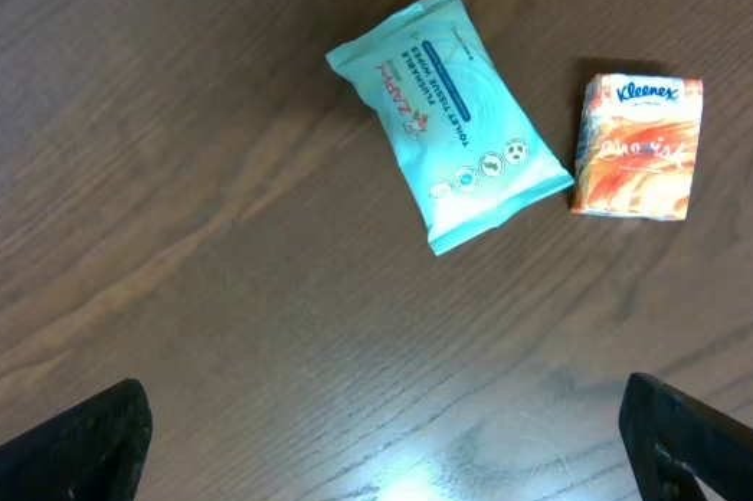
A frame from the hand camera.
Is the teal wipes pack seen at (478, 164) leftwards compared to the claw? (Y/N)
N
do i go right to grab the packet seen at (642, 108)? (Y/N)
Y
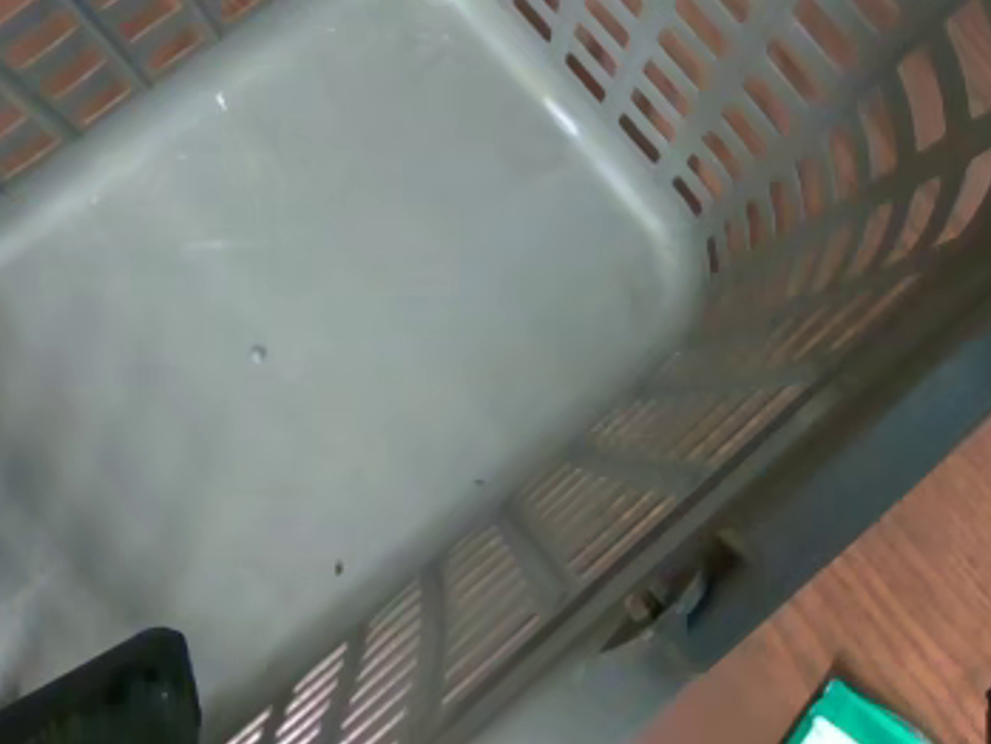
Is the grey plastic shopping basket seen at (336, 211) leftwards compared to the claw? (Y/N)
Y
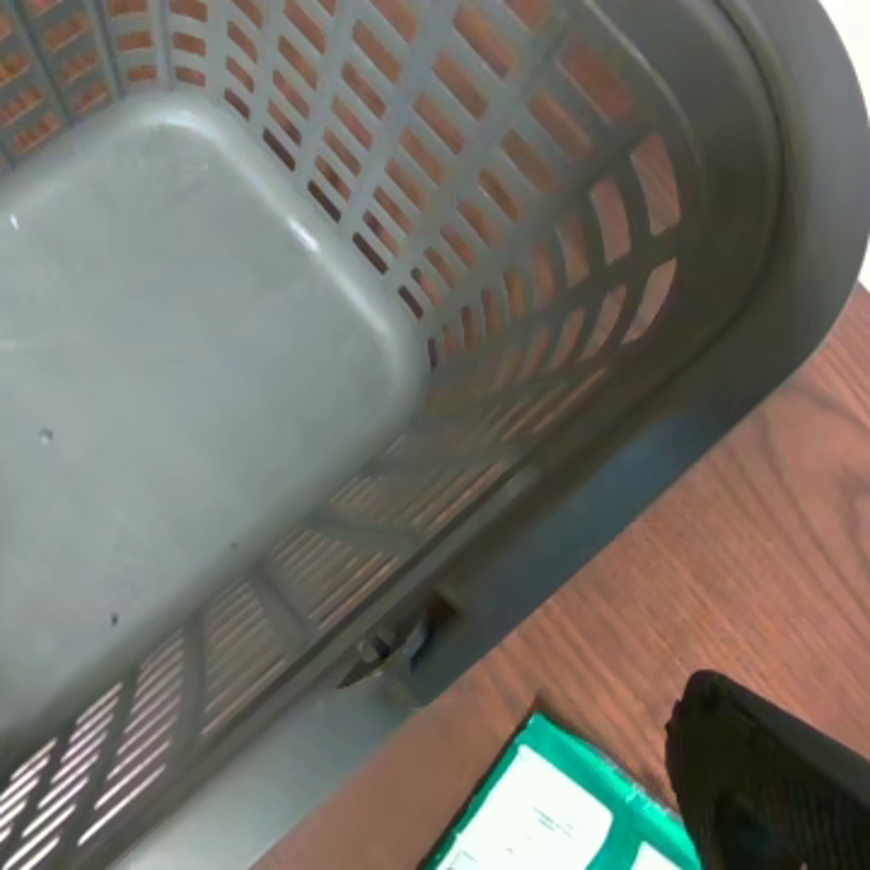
Is the grey basket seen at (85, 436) leftwards compared to the claw? (Y/N)
Y
